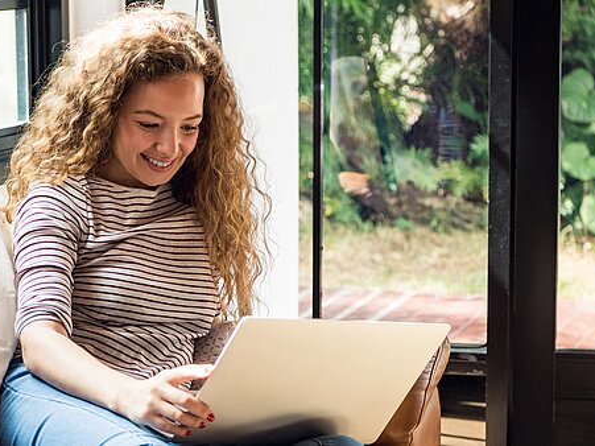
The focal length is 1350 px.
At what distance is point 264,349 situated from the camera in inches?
72.0

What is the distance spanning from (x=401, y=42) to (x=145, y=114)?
127cm

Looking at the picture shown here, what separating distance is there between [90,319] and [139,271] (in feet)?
0.37

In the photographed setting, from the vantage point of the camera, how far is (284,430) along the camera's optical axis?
2.01 metres

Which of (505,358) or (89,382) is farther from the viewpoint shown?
(505,358)

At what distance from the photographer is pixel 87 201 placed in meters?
2.24

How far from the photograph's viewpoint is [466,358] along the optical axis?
3.54 meters

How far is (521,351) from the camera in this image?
3187 mm

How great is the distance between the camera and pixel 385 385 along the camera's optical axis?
201cm

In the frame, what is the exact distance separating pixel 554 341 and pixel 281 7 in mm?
1077

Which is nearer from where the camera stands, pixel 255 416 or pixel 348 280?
pixel 255 416

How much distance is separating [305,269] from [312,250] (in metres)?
0.06

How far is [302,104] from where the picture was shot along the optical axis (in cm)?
345

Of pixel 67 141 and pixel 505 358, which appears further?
pixel 505 358

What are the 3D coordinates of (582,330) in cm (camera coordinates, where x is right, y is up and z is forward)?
(72, -27, 342)

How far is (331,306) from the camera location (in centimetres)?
357

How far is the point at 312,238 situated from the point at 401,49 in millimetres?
534

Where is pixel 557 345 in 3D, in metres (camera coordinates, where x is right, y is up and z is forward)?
(0.66, -0.31, 3.44)

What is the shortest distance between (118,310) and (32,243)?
0.18 metres

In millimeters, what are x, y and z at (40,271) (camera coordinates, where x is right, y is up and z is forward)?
(-402, -75, 2108)

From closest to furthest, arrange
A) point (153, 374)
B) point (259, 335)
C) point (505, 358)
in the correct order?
point (259, 335)
point (153, 374)
point (505, 358)

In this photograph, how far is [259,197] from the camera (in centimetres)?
351

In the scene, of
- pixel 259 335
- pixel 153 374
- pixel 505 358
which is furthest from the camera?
pixel 505 358
